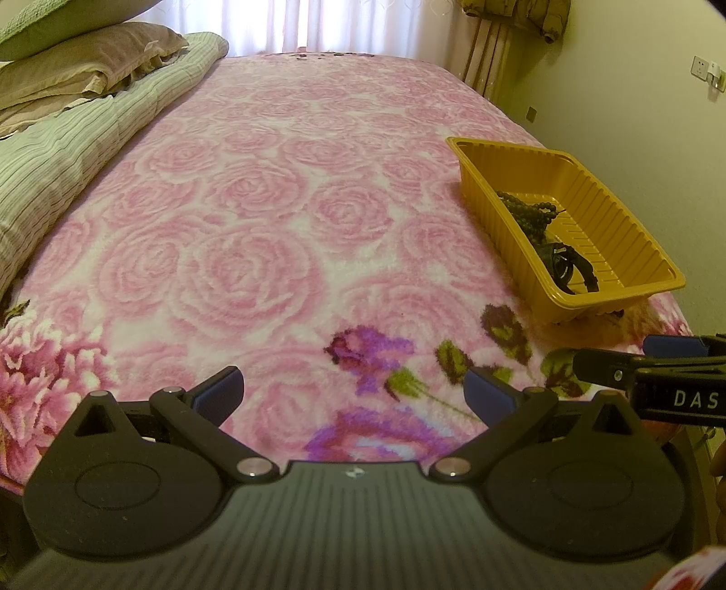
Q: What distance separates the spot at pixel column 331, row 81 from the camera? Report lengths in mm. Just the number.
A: 823
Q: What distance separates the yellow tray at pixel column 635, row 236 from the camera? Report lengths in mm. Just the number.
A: 290
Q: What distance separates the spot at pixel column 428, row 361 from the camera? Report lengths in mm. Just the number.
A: 230
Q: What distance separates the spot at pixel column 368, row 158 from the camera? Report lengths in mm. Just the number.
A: 451
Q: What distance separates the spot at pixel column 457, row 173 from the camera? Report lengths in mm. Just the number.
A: 446
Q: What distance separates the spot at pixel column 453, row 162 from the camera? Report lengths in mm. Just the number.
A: 474
